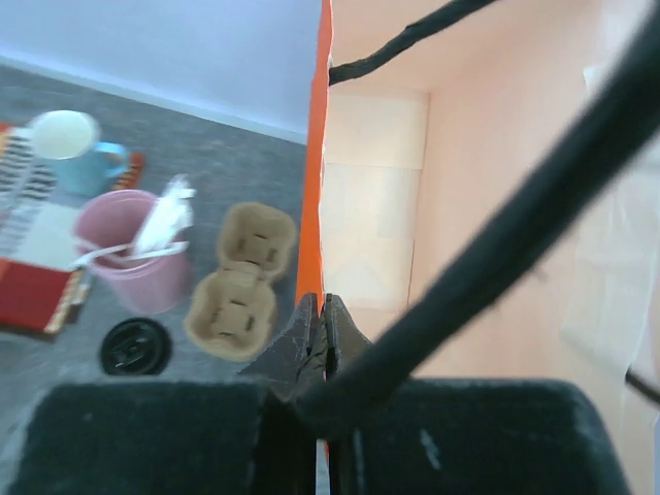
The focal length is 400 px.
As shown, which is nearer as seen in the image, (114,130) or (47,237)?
(47,237)

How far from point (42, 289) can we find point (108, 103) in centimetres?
34.7

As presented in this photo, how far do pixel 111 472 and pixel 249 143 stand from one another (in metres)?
0.73

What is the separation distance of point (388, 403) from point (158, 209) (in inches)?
17.04

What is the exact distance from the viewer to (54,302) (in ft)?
1.76

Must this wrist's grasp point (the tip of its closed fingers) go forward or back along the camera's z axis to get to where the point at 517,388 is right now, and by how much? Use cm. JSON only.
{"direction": "back", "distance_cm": 11.5}

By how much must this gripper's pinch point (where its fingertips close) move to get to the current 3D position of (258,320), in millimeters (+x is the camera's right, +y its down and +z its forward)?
(-93, 77, 399)

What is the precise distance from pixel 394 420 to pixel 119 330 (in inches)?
22.43

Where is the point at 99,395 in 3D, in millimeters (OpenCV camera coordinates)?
(-19, 12, 33)

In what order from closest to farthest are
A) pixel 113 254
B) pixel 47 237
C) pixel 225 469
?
pixel 225 469 < pixel 113 254 < pixel 47 237

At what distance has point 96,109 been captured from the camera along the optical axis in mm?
689

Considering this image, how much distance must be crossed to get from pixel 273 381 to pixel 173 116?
737mm

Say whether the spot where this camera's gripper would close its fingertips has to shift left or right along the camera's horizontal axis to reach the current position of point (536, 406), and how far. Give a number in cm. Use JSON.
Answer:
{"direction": "right", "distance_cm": 1.9}

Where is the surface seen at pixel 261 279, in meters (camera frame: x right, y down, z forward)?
(-0.089, 0.042, 0.541)

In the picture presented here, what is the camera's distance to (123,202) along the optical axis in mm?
480

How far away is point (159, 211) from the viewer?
41.9cm

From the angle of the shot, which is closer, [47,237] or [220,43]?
[47,237]

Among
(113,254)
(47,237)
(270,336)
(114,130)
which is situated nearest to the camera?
(113,254)

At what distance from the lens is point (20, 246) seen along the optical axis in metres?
0.56

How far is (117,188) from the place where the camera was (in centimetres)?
61.8

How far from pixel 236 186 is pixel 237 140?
0.318 ft

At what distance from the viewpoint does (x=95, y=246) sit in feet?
1.45

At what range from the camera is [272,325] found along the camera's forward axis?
52.3cm

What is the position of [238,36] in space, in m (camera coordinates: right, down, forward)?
(-0.136, -0.322, 0.608)

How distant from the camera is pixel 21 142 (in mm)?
629

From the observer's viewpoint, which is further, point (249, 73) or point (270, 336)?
point (249, 73)

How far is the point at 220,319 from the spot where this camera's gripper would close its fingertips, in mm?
424
